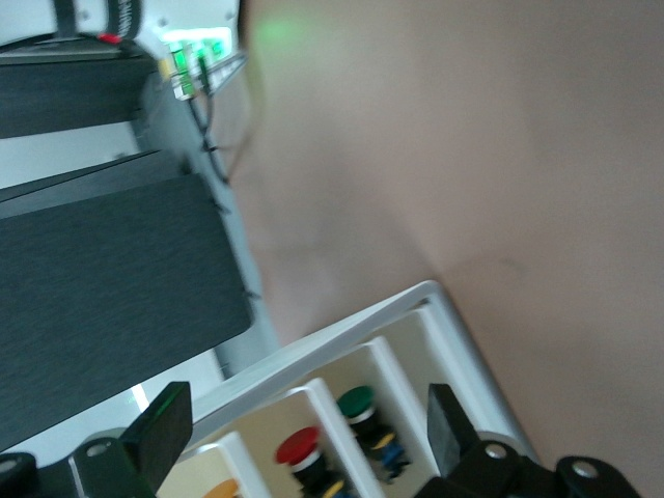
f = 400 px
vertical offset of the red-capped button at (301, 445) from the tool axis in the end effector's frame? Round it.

down 9 cm

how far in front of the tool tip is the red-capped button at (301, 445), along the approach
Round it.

approximately 13 cm

